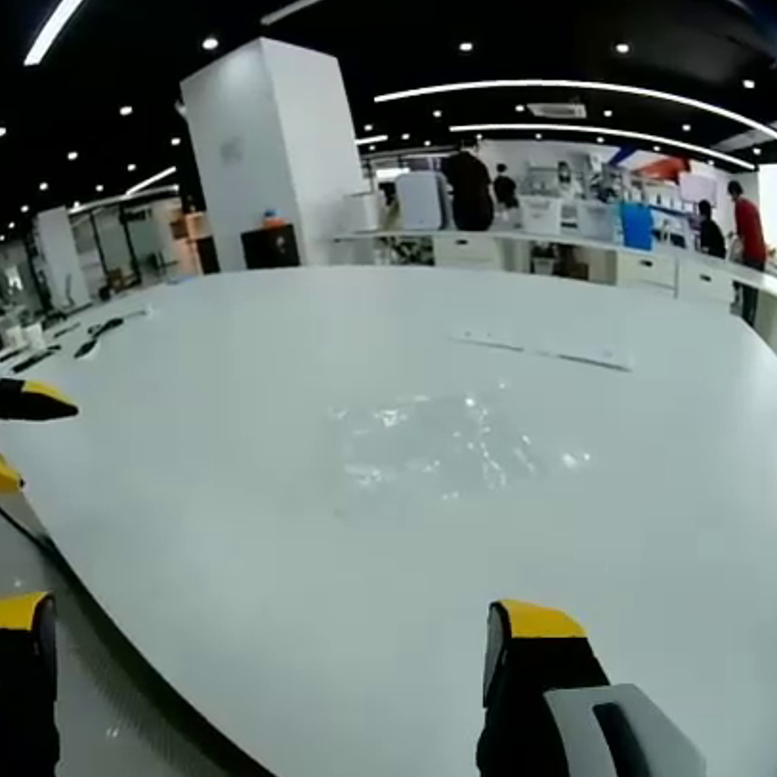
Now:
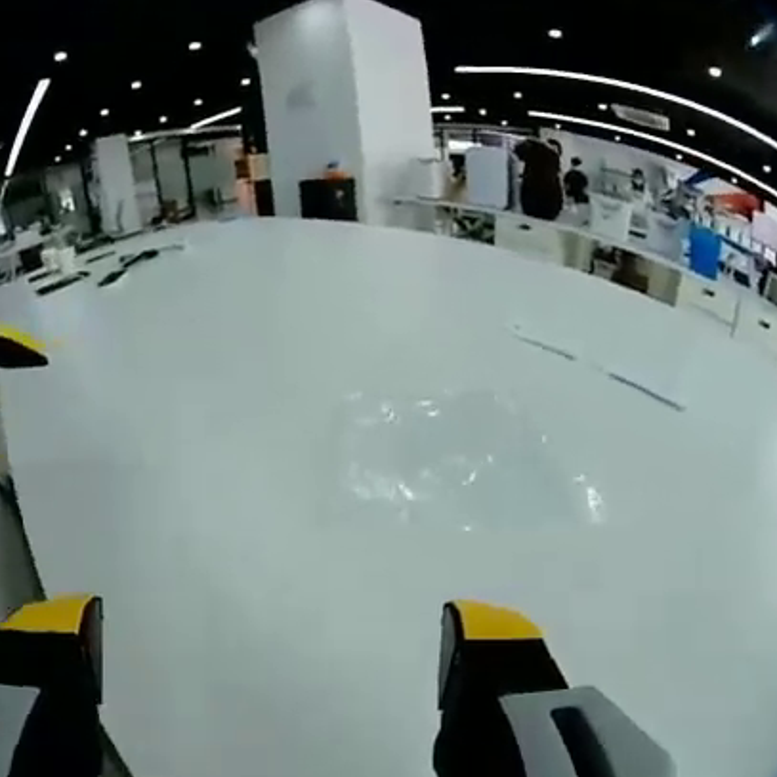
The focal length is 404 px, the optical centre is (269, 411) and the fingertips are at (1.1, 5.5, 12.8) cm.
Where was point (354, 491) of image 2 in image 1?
[350, 492]
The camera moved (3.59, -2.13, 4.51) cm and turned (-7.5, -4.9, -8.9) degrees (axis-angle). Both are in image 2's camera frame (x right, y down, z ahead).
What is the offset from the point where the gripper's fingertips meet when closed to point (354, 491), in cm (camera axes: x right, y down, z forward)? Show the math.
Match in image 1: (350, 492)
Lens distortion: small
With the camera's turn undone = (350, 492) rotated by (7.5, 4.9, 8.9) degrees = (375, 453)
Shift in y = 453 − 491 = -38 px
Pixels from centre = 453 − 411 = 42 px
Depth = (focal length × move down − pixels from centre × move ahead) / shift = (404 × (-2.13) − 42 × 4.51) / (-38) = (-860.52 − 189.42) / (-38) = -1049.94 / (-38) = 27.6 cm
Right of the camera ≈ 6.0 cm
Down from the camera ≈ 5.7 cm
From the fingertips = (right, down, depth) − fingertips = (6.0, 5.7, 27.6) − (1.1, 5.5, 12.8) = (4.9, 0.2, 14.8) cm
Between the fingers? no
